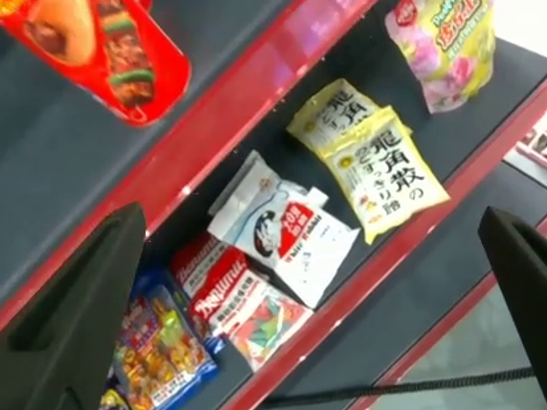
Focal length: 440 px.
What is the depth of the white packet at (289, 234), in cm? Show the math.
Physical size ≈ 21.0 cm
Opposite edges: (232, 192), (336, 269)
Size in the image = √((336 - 232)² + (269 - 192)²) = 129 px
Distance = focal length · physical size / size in the image = 440 · 21.0 / 129 = 71.6 cm
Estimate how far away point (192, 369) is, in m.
0.677
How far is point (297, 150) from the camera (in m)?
0.767
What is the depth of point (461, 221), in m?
0.993
